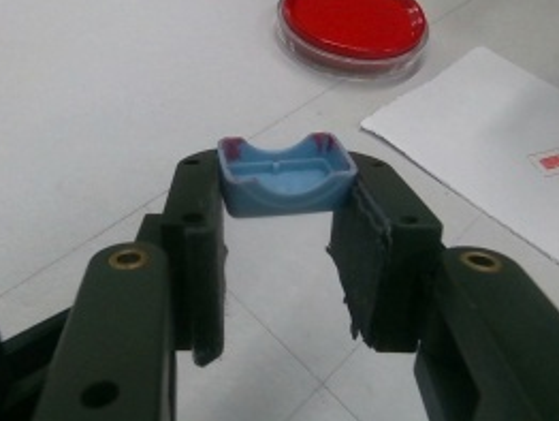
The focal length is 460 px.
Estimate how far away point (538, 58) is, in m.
0.257
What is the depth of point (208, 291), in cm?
7.7
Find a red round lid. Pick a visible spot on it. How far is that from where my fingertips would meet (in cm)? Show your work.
Where the fingertips would meet: at (268, 215), depth ≈ 10.8 cm
Red round lid: at (353, 16), depth ≈ 24.4 cm
Forward = object depth − fingertip depth = 24.4 − 10.8 = 13.6 cm
Right of the fingertips ≈ 5.1 cm
Down from the fingertips ≈ -11.1 cm
Straight-line distance = √(forward² + right² + down²) = √(13.6² + 5.1² + (-11.1)²) = 18.3 cm
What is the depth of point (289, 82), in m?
0.229
